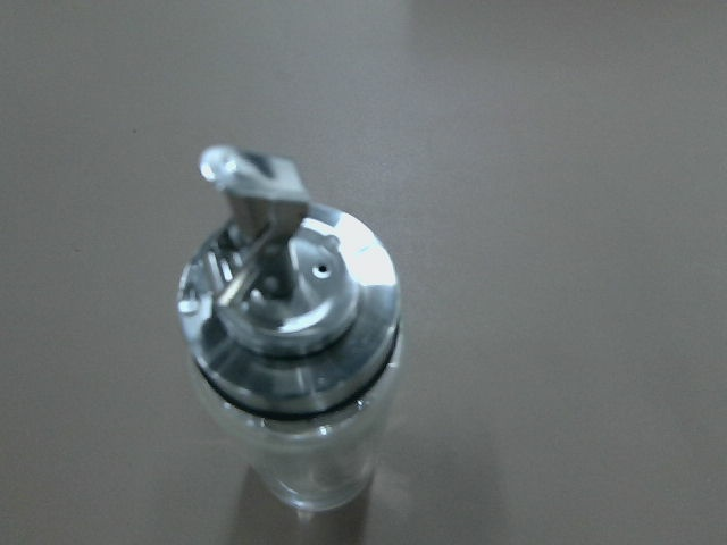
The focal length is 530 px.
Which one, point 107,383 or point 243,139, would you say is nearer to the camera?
point 107,383

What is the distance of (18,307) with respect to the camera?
0.289 m

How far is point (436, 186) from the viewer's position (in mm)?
349

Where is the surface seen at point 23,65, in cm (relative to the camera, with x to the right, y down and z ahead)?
(-24.7, -14.9, 37.8)

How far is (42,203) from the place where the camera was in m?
0.322

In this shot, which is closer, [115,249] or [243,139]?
[115,249]

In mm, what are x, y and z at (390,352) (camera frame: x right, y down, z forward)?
(6, 20, 126)

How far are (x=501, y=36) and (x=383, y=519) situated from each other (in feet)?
1.221

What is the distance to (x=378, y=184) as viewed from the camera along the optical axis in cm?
34.7

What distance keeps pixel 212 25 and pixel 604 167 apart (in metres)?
0.315

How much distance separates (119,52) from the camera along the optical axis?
0.391m

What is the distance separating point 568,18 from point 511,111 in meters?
0.131

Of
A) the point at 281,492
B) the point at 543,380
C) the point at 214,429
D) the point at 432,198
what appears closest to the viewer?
the point at 281,492

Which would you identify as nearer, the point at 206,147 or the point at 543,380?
the point at 543,380

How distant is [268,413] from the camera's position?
11.6cm

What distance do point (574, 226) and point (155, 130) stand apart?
28.7 cm

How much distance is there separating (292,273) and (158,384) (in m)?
0.199

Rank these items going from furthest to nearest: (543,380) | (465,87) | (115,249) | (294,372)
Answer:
(465,87), (115,249), (543,380), (294,372)

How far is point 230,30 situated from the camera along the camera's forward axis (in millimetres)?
411

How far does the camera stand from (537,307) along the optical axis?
12.20 inches

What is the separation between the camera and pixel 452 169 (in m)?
0.357

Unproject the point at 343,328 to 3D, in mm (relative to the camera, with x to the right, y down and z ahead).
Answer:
(-5, 13, 114)

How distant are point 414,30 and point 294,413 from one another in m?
0.387
